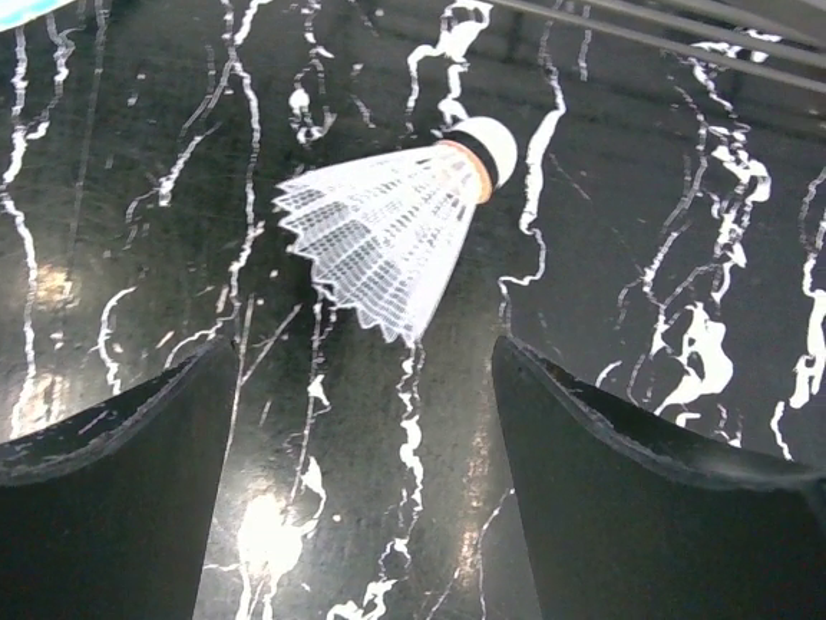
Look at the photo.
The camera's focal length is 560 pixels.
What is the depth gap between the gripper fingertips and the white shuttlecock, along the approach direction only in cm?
7.0 cm.

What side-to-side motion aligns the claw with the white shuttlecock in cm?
Right 0.6 cm.

